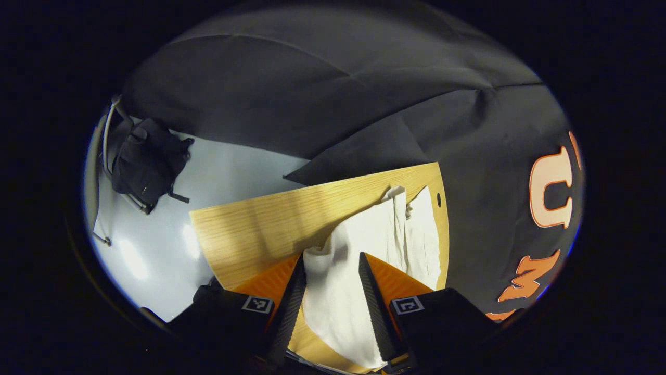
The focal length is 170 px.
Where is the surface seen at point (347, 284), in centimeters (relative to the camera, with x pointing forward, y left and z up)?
(14.9, -1.6, -11.2)

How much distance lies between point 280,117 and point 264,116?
0.062m

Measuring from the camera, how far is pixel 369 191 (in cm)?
22.9

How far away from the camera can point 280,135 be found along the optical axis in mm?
680

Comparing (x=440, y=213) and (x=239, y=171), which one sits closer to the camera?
(x=440, y=213)

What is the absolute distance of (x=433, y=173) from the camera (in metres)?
0.521

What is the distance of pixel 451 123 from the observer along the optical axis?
0.452m

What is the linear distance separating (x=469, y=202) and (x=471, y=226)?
123 millimetres

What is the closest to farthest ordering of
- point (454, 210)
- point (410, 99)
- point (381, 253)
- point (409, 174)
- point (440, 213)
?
1. point (381, 253)
2. point (409, 174)
3. point (410, 99)
4. point (440, 213)
5. point (454, 210)

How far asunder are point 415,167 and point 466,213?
0.460 meters

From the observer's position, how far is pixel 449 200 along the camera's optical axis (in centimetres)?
63.2

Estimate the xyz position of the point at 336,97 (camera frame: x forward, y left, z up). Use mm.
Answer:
(442, -14, 328)

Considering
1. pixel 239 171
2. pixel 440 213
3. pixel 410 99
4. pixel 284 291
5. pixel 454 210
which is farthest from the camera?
pixel 239 171

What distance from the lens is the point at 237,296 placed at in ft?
0.198

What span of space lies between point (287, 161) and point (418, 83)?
0.798m

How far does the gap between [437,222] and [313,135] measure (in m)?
0.634

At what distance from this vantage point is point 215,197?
2.178ft

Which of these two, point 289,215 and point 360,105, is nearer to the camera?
point 289,215

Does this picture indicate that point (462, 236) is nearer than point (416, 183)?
No

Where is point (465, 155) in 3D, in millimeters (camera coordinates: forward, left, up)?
(515, -554, 162)

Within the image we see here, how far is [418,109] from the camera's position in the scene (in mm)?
459

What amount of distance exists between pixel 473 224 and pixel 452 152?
1.227 feet

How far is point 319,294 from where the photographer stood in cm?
12.6
